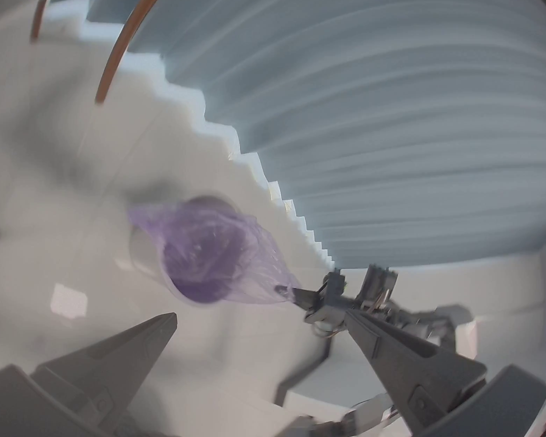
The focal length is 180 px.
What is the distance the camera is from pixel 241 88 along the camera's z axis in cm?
46.1

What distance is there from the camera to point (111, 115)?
1.092 ft

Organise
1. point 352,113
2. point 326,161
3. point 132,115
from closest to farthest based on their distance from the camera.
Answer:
point 132,115 < point 352,113 < point 326,161

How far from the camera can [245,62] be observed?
42.7 centimetres

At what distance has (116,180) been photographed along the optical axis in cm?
34.9

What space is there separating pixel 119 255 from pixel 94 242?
0.234 ft

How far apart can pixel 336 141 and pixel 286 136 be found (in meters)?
0.204

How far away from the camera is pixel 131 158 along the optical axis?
1.273 feet

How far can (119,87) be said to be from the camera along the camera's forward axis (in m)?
0.345

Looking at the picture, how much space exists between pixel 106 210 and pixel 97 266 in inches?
5.28

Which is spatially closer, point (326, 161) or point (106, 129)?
point (106, 129)

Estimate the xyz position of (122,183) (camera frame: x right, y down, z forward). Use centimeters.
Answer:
(-37.7, -9.2, 36.4)

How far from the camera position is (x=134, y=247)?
36.2 cm

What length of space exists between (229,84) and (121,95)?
326 millimetres

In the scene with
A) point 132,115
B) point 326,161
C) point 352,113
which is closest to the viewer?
point 132,115

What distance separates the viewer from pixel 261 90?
17.44 inches

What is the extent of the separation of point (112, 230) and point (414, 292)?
226.6 centimetres

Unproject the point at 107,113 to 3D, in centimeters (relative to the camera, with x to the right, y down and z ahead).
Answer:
(-43.1, -28.7, 32.1)

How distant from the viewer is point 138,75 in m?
0.396

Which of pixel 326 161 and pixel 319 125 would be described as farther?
pixel 326 161

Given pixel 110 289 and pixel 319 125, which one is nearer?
pixel 110 289

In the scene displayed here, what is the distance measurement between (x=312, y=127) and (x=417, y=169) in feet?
1.708

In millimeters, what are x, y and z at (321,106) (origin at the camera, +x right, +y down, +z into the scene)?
(164, -366, 535)
